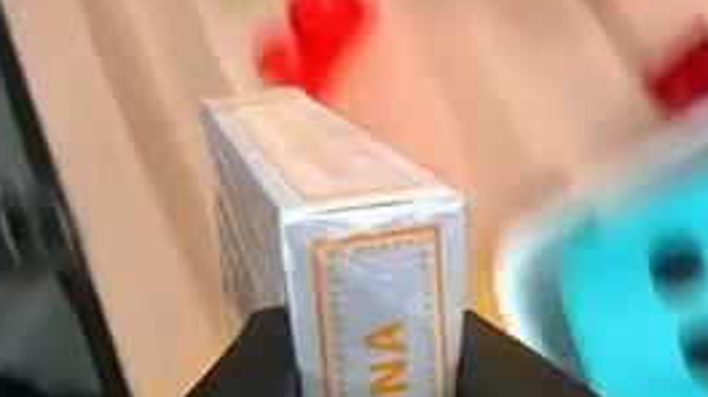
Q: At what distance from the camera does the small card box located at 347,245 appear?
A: 3.4 in
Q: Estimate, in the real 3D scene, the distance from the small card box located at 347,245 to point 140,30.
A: 18.3 in
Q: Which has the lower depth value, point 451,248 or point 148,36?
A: point 451,248
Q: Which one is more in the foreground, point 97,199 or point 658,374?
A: point 658,374
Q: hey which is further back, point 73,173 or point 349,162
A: point 73,173
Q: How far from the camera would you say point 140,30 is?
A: 20.5 in
